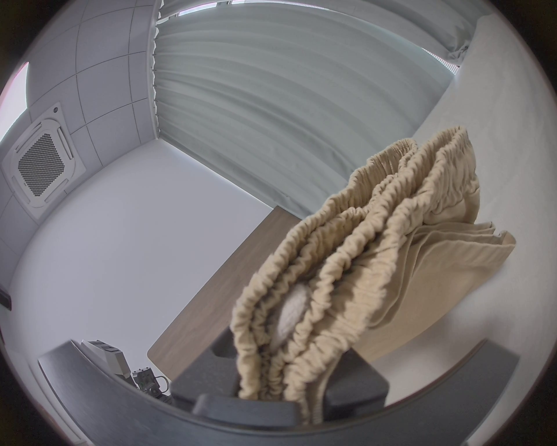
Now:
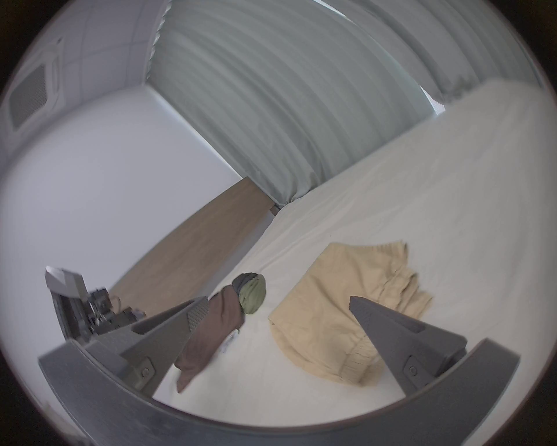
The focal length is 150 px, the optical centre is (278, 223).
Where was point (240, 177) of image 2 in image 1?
[271, 207]
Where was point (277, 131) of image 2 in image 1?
[296, 150]
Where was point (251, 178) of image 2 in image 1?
[282, 206]
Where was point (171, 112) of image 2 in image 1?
[189, 159]
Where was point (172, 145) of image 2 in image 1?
[196, 191]
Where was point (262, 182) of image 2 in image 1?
[294, 208]
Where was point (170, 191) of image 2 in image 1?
[202, 237]
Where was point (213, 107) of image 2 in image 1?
[226, 144]
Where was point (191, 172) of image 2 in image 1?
[219, 214]
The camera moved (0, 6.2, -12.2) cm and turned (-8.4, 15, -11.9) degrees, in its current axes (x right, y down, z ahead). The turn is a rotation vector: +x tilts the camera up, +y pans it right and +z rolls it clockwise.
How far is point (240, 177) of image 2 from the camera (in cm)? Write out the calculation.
In image 1: (271, 207)
Lens distortion: small
Corrected for the turn = (271, 207) rotated by (8.4, -15, 11.9) degrees = (236, 178)
Parallax in x = 236 − 240 = -4 px, too small to triangulate
Estimated depth ≈ 146.0 cm
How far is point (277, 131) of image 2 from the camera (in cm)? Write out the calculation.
In image 1: (296, 150)
Lens distortion: too large to triangulate
Estimated depth ≈ 102.7 cm
